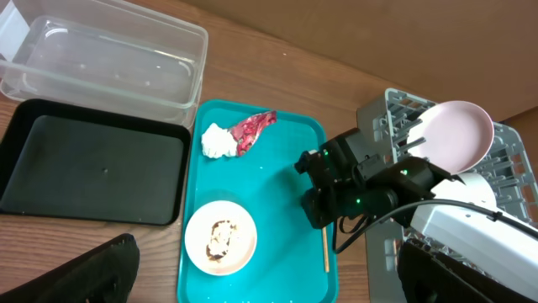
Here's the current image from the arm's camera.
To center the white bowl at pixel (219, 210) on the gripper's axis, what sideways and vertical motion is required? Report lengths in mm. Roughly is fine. 88 millimeters left / 232 millimeters down.
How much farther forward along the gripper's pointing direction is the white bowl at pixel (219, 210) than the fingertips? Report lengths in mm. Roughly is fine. 317 millimeters.
